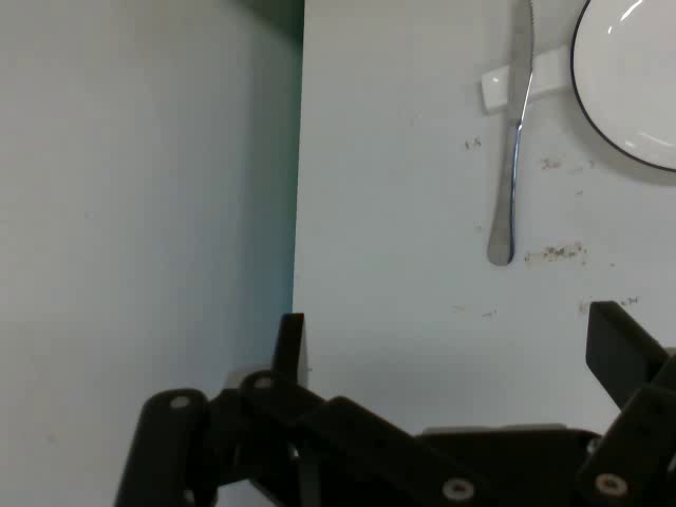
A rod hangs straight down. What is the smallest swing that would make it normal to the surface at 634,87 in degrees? 9°
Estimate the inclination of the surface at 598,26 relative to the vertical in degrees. 60°
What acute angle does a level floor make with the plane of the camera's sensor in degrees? 28°
